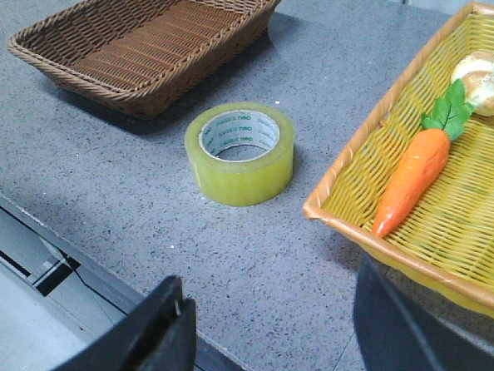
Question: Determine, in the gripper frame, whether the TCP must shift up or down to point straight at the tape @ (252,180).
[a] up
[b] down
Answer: [b]

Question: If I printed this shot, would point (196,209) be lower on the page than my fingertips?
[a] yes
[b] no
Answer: [b]

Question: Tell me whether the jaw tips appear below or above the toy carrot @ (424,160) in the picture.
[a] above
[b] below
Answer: [b]

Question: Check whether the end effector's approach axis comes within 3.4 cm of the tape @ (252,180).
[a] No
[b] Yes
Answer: [a]

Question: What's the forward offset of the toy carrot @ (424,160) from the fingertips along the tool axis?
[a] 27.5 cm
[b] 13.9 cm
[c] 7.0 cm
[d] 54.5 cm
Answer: [a]

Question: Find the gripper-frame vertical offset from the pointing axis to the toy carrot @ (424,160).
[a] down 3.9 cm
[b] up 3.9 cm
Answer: [a]

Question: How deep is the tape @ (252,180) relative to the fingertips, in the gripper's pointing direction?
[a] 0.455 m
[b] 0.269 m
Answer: [b]

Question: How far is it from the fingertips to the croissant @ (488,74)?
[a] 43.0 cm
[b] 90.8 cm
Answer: [a]

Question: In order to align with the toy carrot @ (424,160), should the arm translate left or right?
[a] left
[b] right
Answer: [b]

